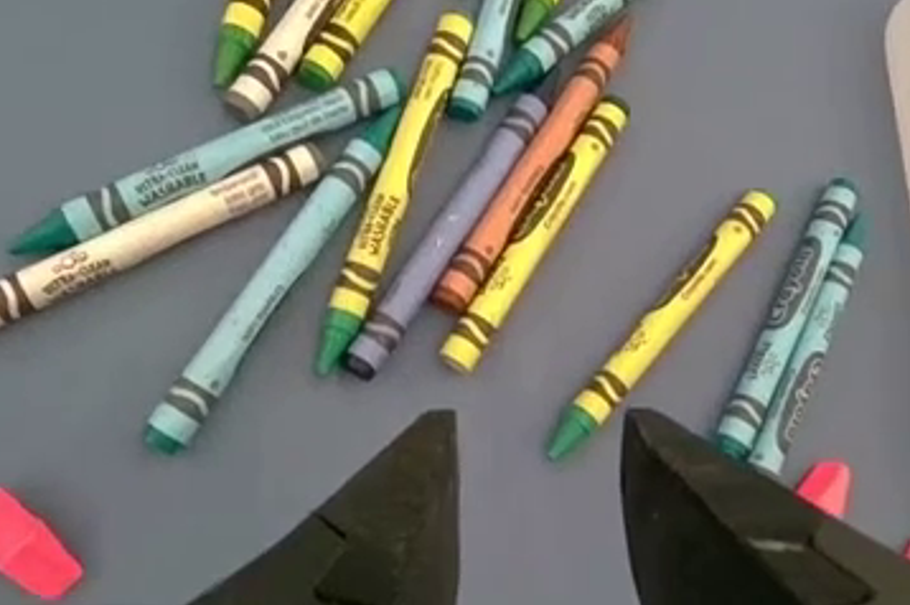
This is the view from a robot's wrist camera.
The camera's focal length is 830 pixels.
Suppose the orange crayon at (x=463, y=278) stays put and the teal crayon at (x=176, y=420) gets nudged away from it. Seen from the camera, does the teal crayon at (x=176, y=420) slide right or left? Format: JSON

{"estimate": "left"}

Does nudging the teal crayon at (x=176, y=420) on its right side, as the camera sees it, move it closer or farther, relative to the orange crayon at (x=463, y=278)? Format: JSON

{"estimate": "farther"}

